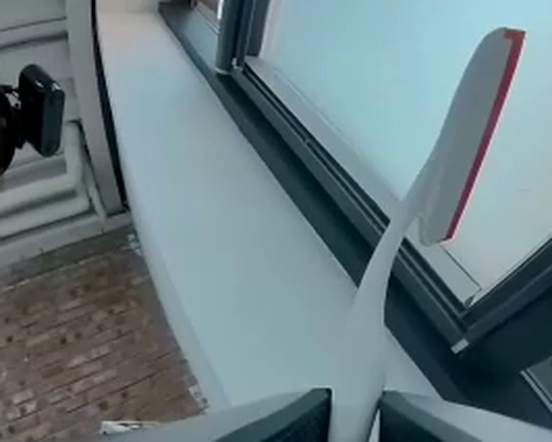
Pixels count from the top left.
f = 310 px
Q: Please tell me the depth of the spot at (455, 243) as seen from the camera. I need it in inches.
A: around 15.9 in
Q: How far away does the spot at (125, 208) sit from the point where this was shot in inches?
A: around 71.6 in
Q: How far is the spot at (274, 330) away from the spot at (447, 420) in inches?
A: around 14.0 in
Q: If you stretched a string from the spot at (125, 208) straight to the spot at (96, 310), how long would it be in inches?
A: around 23.8 in
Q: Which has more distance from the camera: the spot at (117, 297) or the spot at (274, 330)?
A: the spot at (117, 297)
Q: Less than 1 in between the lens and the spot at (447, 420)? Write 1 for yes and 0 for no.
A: 0
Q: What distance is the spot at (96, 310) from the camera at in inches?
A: around 57.0 in
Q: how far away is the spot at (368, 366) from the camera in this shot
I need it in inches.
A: around 3.6 in
